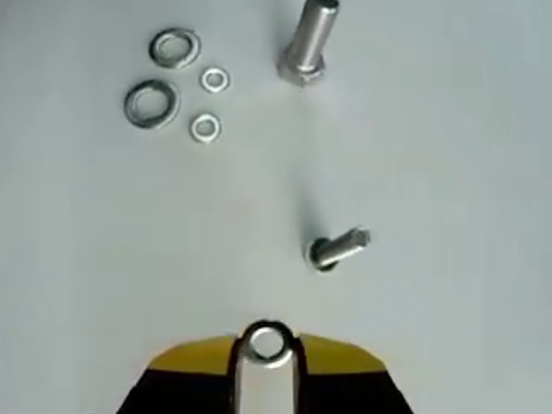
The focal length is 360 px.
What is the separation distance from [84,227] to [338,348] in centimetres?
15.5

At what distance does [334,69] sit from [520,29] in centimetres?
27.5

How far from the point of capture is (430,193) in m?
0.227

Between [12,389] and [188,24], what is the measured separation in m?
0.272

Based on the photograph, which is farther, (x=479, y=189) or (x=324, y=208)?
(x=479, y=189)

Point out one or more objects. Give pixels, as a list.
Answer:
- washer (268, 345)

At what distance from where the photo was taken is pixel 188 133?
210mm

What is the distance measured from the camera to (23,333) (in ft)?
0.531

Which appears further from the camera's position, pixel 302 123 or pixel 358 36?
pixel 358 36

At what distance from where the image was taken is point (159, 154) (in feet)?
0.669

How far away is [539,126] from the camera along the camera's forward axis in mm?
269

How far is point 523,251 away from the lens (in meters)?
0.229

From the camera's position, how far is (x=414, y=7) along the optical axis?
27.9 cm

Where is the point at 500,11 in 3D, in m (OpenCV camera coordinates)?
(0.264, -0.218, 0.313)

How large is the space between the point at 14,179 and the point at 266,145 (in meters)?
0.163

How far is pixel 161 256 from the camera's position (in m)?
0.189

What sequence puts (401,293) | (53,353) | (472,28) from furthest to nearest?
(472,28)
(401,293)
(53,353)

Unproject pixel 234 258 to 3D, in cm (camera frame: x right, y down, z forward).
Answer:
(-2.2, 2.8, 19.5)
